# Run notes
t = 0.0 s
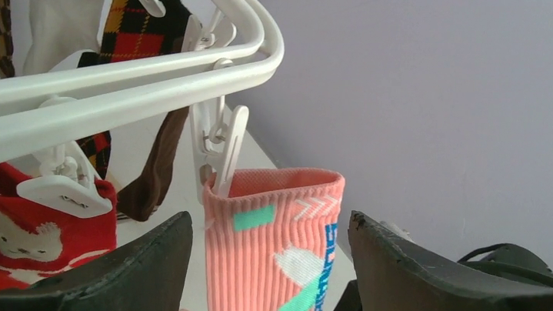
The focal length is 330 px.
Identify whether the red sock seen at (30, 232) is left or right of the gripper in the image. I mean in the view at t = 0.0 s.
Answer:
left
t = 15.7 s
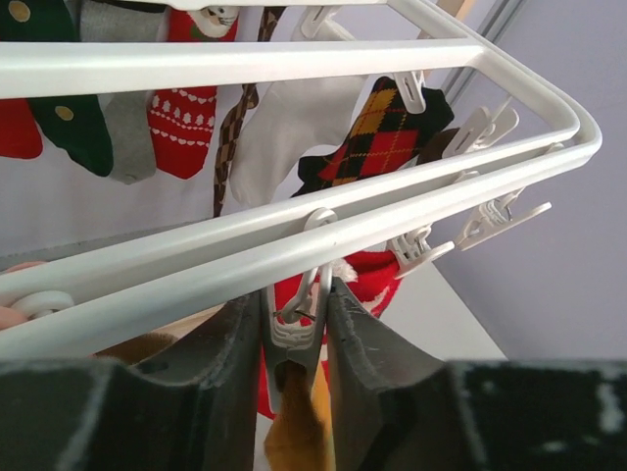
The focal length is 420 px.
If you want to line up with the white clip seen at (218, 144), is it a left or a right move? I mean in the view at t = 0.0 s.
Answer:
left
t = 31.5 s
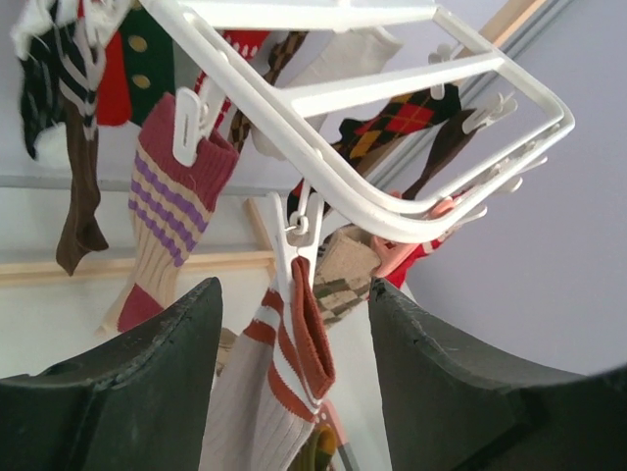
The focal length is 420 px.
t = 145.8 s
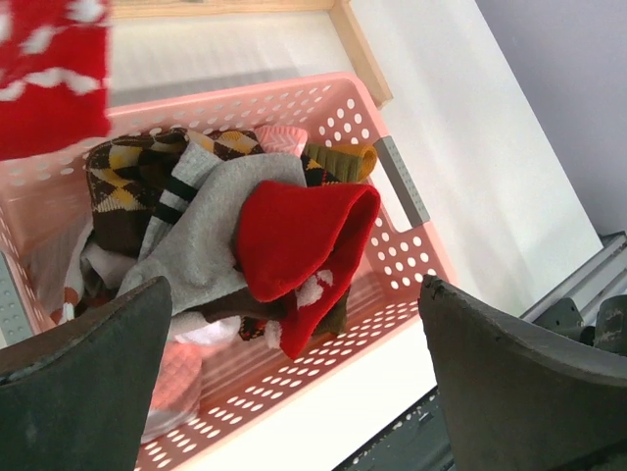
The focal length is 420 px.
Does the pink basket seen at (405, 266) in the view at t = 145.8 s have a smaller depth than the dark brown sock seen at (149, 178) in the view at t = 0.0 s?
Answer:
no
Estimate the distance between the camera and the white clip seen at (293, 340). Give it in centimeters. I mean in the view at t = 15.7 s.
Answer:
12.2cm
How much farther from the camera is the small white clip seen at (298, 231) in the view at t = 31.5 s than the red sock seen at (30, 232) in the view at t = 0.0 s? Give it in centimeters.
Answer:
6.4cm
